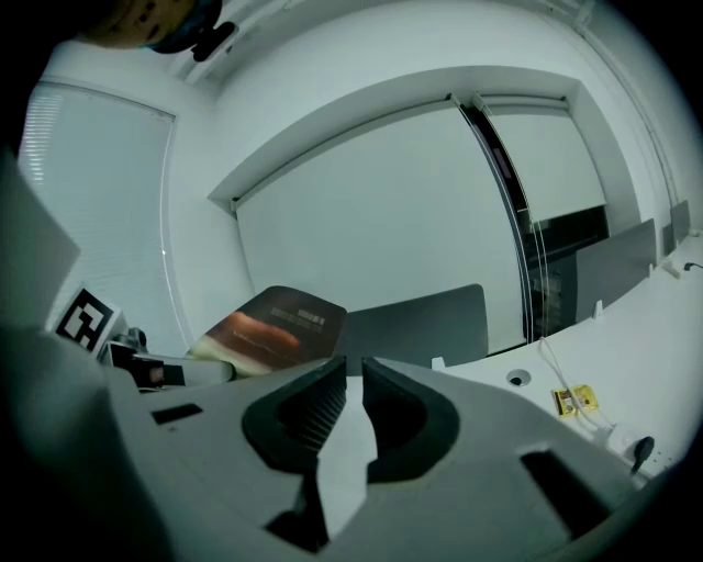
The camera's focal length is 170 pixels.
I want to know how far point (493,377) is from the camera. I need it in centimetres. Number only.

32.2

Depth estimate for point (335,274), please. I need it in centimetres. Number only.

69.5

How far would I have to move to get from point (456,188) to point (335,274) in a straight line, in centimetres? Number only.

58.9

